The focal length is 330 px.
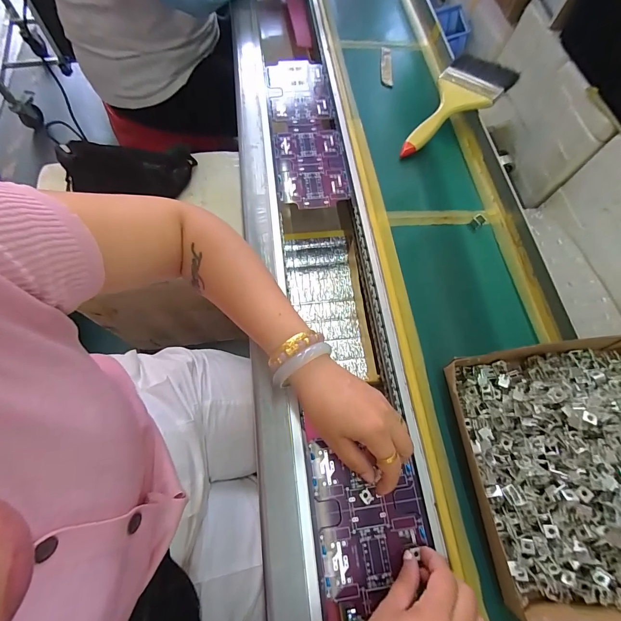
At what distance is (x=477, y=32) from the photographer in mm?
666

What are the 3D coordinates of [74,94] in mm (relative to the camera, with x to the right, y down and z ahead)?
(-1081, -988, 1519)

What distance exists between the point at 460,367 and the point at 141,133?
1.10 meters

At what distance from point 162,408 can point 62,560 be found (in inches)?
8.44

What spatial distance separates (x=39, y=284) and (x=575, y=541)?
45.9 cm

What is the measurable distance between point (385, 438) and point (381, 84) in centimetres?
57.3

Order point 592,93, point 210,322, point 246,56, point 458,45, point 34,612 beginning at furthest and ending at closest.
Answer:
point 210,322 → point 458,45 → point 246,56 → point 592,93 → point 34,612

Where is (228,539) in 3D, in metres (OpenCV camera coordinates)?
(-0.108, 0.303, 0.439)

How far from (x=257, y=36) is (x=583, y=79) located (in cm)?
55.7

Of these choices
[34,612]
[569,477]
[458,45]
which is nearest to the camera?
[34,612]

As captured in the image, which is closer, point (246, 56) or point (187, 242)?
point (187, 242)

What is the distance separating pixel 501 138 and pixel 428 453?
0.60m

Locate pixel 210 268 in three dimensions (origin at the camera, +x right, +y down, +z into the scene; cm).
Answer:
(-9.8, -4.1, 32.7)

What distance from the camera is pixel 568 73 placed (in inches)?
19.55

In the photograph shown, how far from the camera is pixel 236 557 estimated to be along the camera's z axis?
0.43 m

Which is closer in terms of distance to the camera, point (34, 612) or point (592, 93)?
point (34, 612)

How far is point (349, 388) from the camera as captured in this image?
11.67 inches

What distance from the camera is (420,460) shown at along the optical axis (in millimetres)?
345

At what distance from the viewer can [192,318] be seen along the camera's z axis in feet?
2.95

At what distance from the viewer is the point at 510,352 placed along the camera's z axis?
333 millimetres

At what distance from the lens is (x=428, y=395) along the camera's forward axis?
363mm

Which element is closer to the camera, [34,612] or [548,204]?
[34,612]

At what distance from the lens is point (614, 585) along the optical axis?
278 mm
